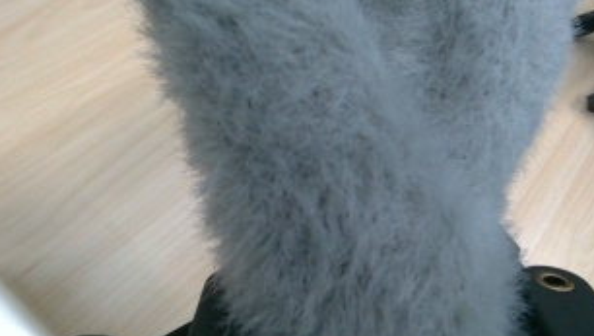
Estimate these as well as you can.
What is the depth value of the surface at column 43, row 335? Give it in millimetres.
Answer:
241
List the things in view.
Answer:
Fuzzy grey item, black gripper parts, light wood-grain surface, small dark objects at the right edge
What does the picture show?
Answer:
A fuzzy grey item fills most of a close-up view, with black gripper parts at the bottom edge and a light wood-grain surface behind.
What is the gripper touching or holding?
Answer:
Apparently a fuzzy grey item
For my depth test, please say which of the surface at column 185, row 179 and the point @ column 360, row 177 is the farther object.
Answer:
surface at column 185, row 179
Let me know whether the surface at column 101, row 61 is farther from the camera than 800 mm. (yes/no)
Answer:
no
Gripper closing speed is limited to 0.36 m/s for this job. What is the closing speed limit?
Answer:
0.36 m/s
